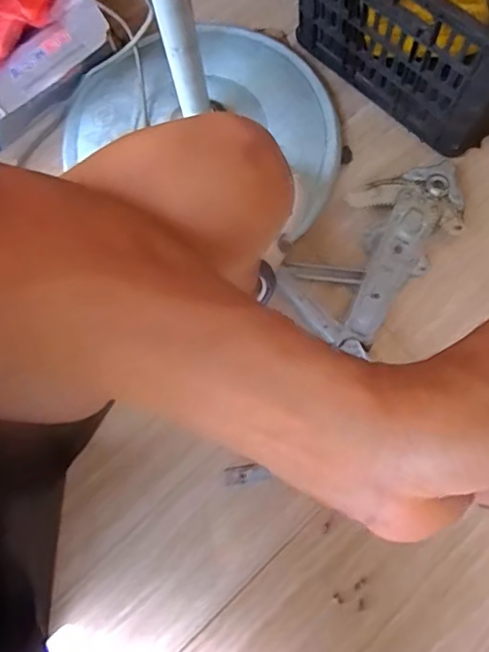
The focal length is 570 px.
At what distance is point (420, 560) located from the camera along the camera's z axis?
70.9cm

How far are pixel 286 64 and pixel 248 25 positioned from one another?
11.3 cm

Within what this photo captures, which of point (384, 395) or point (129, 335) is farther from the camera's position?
point (129, 335)

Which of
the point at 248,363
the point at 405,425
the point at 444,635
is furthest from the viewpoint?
the point at 444,635

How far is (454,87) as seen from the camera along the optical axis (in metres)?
0.643

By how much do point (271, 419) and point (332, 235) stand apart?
1.925 ft

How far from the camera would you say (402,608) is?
2.326ft

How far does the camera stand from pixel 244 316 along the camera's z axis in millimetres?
231

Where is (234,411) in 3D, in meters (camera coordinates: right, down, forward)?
(-0.002, 0.030, 0.227)

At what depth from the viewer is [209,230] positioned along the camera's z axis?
285mm

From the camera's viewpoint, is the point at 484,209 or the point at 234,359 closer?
the point at 234,359

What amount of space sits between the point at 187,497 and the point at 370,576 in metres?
0.233

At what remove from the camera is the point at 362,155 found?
0.801 metres

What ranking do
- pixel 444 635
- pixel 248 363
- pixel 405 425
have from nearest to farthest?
pixel 405 425 < pixel 248 363 < pixel 444 635

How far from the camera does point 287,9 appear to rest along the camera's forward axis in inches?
32.28

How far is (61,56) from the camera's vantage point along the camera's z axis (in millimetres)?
701

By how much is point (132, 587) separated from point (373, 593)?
0.913ft

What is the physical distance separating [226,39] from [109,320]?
697 mm

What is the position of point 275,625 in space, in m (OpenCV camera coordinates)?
(0.042, 0.331, 0.720)

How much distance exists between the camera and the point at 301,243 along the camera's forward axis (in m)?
0.789

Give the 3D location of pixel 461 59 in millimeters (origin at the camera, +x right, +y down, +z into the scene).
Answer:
(249, -306, 584)

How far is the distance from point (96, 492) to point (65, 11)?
0.607m

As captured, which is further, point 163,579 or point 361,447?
point 163,579
